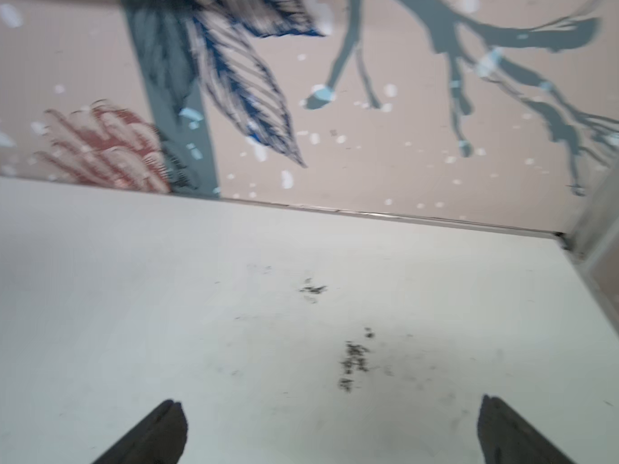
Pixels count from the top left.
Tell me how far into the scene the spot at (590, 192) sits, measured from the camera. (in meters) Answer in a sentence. It's roughly 0.399 meters from the lens.
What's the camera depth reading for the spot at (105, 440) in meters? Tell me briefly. Roughly 0.241 meters.
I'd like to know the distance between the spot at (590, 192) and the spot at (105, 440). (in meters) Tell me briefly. Just about 0.609 meters.
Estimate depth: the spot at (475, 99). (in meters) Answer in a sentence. The spot at (475, 99) sits about 0.371 meters away.
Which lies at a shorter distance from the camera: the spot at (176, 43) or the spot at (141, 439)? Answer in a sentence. I'd say the spot at (141, 439).
